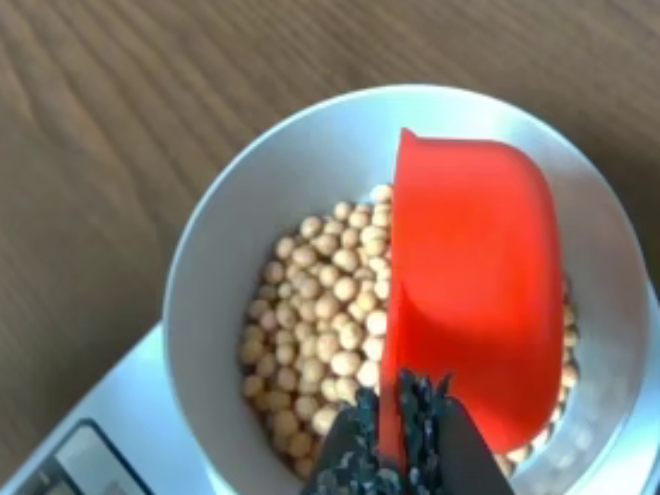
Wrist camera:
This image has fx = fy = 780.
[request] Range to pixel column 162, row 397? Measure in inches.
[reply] 10.3in
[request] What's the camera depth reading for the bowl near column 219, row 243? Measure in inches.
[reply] 8.5in
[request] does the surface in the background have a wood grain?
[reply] Yes, it has a brown wood grain.
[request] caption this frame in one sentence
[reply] A gripper holds a red scoop over a silver-grey bowl of round tan beans.
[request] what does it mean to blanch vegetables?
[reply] Boil briefly, then chill in ice water
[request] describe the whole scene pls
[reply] A silver-grey bowl of round tan beans is seen from above, with a red scoop held over it by a dark gripper. The bowl sits on a light-coloured device that looks like a scale with a display. Underneath is a brown wood-grain surface.
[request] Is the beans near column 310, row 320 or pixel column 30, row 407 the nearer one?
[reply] The beans near column 310, row 320
